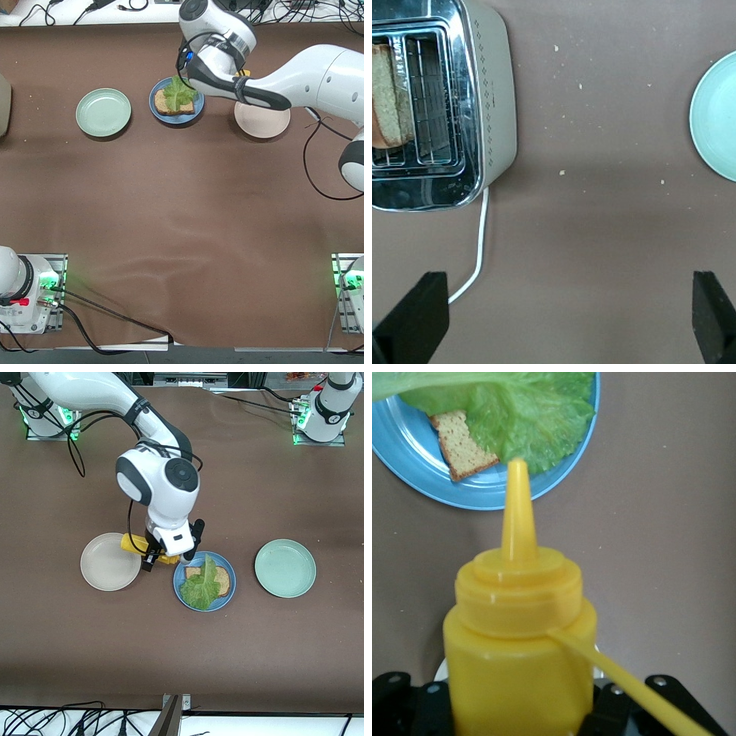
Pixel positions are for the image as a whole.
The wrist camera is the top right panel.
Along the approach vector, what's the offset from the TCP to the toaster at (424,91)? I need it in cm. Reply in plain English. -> To be level with the toaster at (424,91), the gripper must still advance 31.3 cm.
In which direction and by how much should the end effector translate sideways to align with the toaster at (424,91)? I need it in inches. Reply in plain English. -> The lateral offset of the toaster at (424,91) from the gripper fingertips is 7.4 in to the left.
